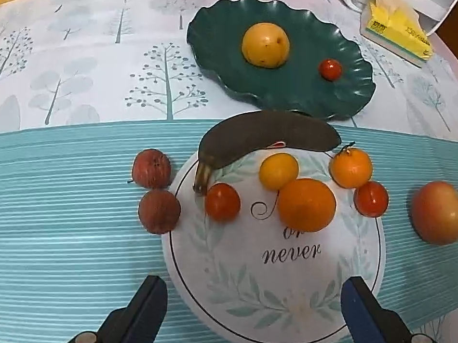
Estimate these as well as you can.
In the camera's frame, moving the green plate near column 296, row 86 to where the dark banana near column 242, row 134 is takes 0.059 meters to the left, 0.077 meters down and 0.074 meters back.
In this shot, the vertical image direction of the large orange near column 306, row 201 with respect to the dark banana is down.
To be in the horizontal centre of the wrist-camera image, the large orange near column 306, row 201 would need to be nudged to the left.
